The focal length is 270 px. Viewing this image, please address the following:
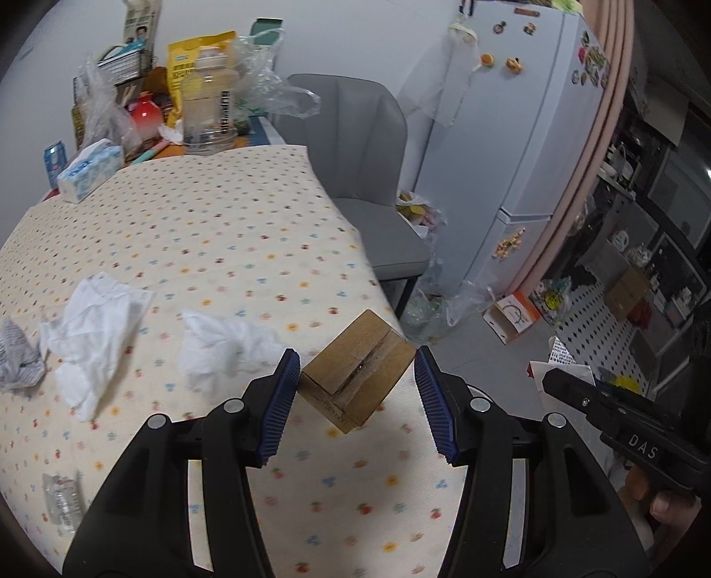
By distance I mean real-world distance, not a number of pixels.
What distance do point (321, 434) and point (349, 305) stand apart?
11.4cm

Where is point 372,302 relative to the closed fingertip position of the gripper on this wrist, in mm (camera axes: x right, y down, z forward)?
(15, -19, 114)

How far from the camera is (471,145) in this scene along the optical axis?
906mm

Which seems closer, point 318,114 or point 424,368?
point 424,368

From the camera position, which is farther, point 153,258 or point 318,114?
point 318,114

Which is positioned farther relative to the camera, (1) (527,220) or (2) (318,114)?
(1) (527,220)

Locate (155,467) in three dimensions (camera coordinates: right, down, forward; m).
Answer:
(-0.051, 0.047, 0.044)

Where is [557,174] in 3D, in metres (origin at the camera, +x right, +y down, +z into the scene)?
(0.815, -0.443, 0.811)

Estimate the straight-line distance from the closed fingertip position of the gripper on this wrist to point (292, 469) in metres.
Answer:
0.09

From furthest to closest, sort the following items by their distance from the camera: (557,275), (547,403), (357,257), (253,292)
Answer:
(557,275) > (357,257) > (253,292) > (547,403)

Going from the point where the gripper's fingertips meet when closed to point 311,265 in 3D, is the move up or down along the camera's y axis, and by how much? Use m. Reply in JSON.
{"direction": "up", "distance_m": 0.054}

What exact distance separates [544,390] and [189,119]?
2.113 ft

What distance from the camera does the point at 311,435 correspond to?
15.4 centimetres

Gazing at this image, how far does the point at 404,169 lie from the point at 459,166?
297 millimetres

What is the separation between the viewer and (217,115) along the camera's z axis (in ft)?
1.29

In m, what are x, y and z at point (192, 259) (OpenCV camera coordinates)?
(-0.165, -0.026, 0.242)

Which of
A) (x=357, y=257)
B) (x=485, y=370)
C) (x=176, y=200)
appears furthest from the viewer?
(x=485, y=370)

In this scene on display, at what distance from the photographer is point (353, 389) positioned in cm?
10.2

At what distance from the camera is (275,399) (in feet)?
0.28

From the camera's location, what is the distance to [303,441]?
5.92 inches

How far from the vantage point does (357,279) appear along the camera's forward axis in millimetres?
262

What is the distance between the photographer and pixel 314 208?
347 millimetres

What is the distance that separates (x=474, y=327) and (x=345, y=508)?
4.174 feet

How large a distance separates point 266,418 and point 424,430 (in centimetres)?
13.5

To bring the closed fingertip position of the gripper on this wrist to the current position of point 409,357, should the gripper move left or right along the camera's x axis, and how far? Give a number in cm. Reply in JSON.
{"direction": "right", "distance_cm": 2.4}

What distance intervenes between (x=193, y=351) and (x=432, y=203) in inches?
48.34

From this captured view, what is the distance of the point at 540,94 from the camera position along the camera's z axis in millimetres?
571
